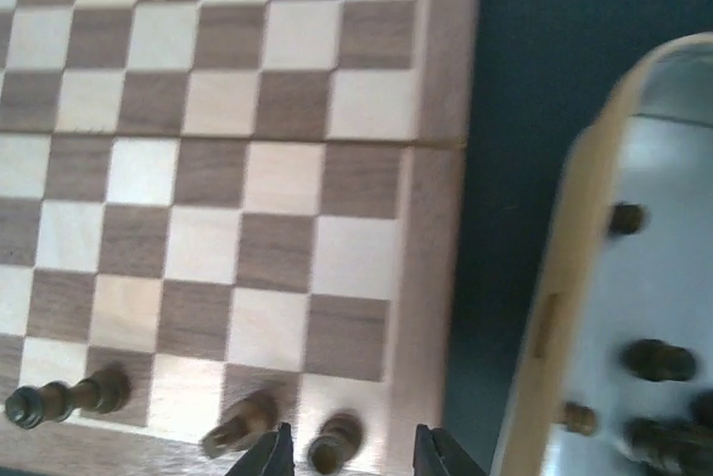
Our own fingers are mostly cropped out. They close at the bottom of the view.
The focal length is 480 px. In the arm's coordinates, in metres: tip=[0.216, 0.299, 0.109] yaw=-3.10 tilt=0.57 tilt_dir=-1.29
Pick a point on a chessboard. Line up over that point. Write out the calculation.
Chessboard: pixel (208, 185)
Where the gripper would land: (384, 403)
Error right in the image ≈ -0.071 m
Error up in the image ≈ 0.084 m
Image right, in the arm's axes = (cos(yaw), sin(yaw)) = (cos(-3.10), sin(-3.10)) = (-0.999, -0.042)
Image up, in the arm's axes = (-sin(yaw), cos(yaw)) = (0.042, -0.999)
Move = error right × image right + error up × image up = -0.071 × (-0.999, -0.042) + 0.084 × (0.042, -0.999) = (0.074, -0.081) m
New position = tip + move = (0.216, 0.299) + (0.074, -0.081) = (0.290, 0.218) m
Distance to move = √(0.074² + (-0.081)²) = 0.110 m
Lined up before the move (within 0.02 m)? 0.110 ≥ 0.02, so no
